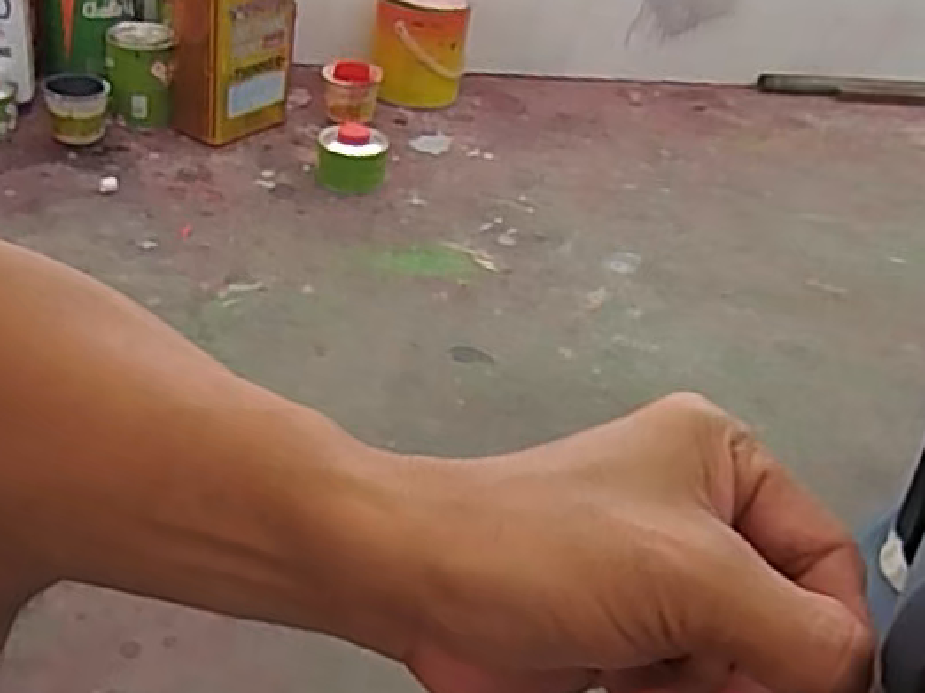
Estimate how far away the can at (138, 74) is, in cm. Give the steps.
Opposite edges: (138, 20), (138, 128)
True size ≈ 16.5 cm
Size in the image = 128 − 20 = 108 px
Focal length ≈ 1020 px
Depth = focal length × true size ÷ size in the image = 1020 × 16.5 ÷ 108 = 155.8 cm
